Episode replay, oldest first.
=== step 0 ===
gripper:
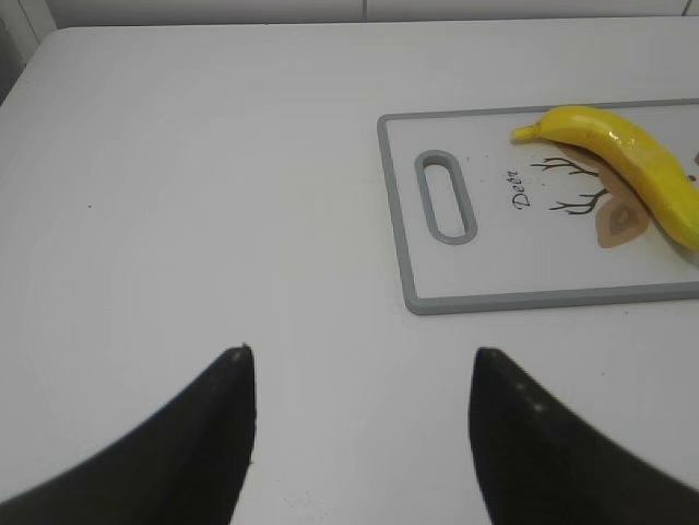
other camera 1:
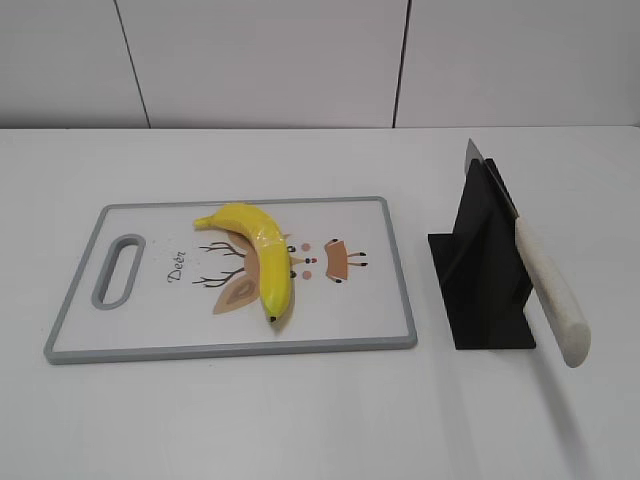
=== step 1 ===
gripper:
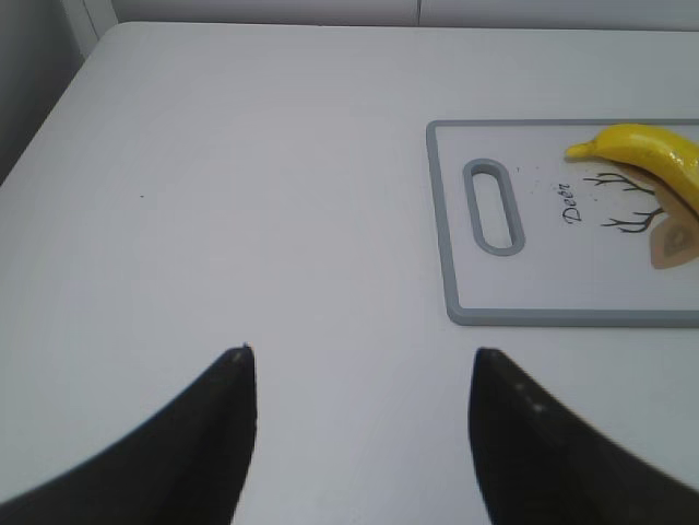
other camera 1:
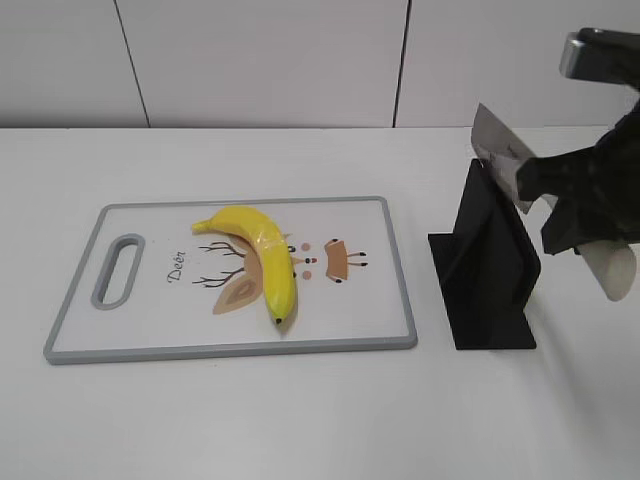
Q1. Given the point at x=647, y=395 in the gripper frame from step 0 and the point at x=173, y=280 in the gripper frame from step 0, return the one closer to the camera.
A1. The point at x=647, y=395 in the gripper frame from step 0.

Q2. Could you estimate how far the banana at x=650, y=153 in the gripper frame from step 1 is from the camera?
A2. 461 mm.

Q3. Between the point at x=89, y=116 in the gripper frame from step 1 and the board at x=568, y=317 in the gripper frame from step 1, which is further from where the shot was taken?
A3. The point at x=89, y=116 in the gripper frame from step 1.

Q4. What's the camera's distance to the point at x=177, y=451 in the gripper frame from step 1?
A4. 77 mm.

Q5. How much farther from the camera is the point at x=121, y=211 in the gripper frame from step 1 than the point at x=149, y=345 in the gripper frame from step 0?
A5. 90 mm.

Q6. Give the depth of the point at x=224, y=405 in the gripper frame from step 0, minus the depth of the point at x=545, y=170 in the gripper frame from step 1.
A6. -378 mm.

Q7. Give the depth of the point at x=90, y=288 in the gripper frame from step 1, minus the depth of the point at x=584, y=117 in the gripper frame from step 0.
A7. -63 mm.

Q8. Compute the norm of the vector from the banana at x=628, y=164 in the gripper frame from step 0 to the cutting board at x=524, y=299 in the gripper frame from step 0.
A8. 162 mm.

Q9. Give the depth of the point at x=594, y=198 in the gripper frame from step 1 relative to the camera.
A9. 459 mm.

